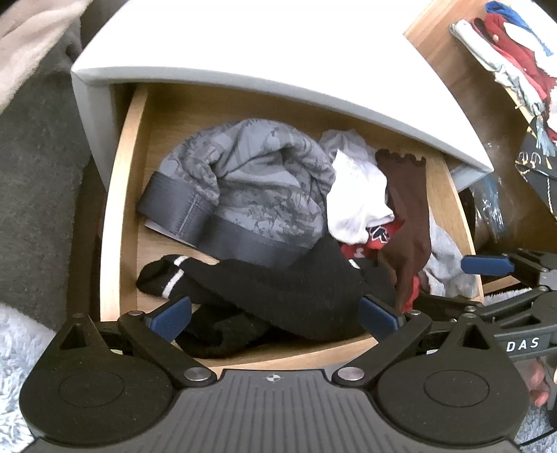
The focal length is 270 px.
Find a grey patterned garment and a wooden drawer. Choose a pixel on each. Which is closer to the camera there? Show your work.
Grey patterned garment: at (242, 191), depth ≈ 19.3 cm
Wooden drawer: at (165, 114), depth ≈ 23.5 cm
Depths: 19.3 < 23.5
Closer to the camera: grey patterned garment
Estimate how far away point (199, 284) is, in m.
0.178
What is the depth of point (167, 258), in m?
0.185
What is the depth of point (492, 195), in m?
0.641
